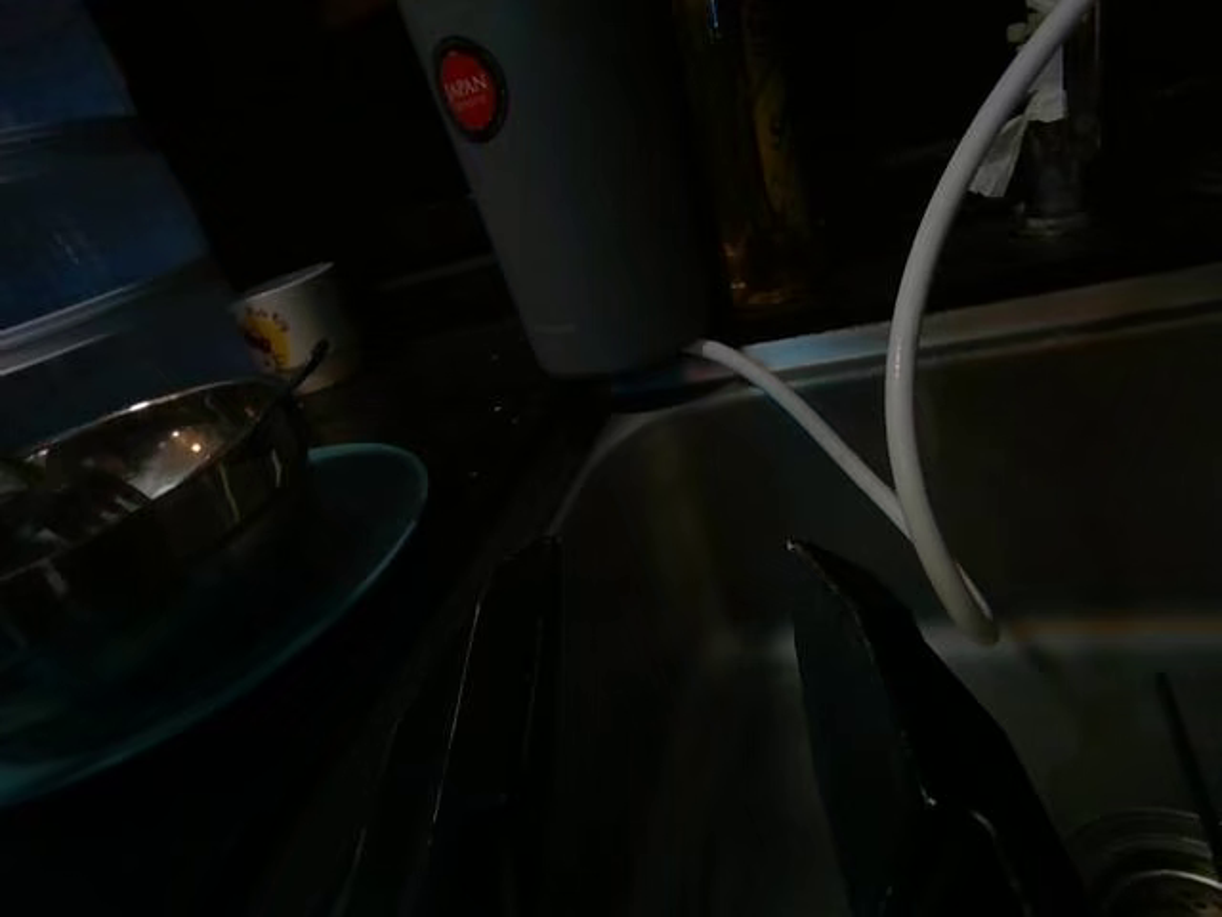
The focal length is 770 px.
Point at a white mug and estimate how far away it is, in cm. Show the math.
Location: (293, 318)
Endpoints: (257, 350), (350, 314)
Apparent size = √((350 - 257)² + (350 - 314)²) = 100 px
True size ≈ 7.3 cm
Depth = focal length × true size / apparent size = 770 × 7.3 / 100 = 56.2 cm
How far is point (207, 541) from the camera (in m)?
0.236
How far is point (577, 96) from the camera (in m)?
0.366
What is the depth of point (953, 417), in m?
0.418
